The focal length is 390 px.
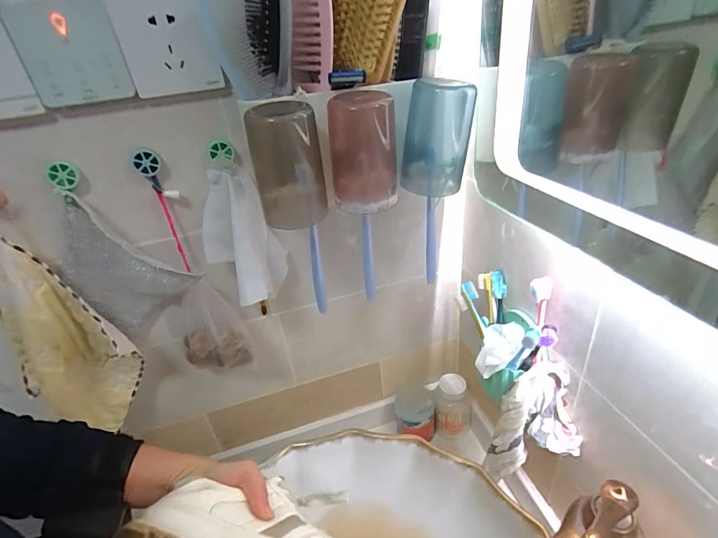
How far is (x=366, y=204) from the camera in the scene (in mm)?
409

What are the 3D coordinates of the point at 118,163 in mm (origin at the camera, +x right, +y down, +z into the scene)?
(-265, -116, 426)

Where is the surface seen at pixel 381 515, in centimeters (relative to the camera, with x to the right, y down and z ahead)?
(3.0, 33.5, 52.4)

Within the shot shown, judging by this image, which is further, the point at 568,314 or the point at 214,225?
the point at 214,225

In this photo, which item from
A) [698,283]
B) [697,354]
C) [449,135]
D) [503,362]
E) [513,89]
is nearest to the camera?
[697,354]

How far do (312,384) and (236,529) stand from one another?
309 millimetres

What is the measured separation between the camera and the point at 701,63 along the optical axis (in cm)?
59.2

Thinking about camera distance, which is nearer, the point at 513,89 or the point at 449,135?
the point at 513,89

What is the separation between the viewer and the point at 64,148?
0.405 m

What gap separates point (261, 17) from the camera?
0.355 metres

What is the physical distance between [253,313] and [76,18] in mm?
381

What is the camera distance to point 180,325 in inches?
21.46

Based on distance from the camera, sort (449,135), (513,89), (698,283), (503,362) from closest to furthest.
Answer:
(513,89)
(449,135)
(503,362)
(698,283)

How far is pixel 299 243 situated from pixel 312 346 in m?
0.199

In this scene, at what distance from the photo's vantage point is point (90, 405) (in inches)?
19.78

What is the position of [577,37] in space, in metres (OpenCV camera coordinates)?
(0.261, -0.277, 0.463)

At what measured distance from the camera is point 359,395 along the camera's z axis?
28.25 inches

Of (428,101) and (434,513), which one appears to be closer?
(428,101)

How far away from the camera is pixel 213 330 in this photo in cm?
51.9

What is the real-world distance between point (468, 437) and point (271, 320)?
1.368 ft

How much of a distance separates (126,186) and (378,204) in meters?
0.287

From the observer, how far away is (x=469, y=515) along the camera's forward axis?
0.482 metres

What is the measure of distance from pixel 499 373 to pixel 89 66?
1.858 ft
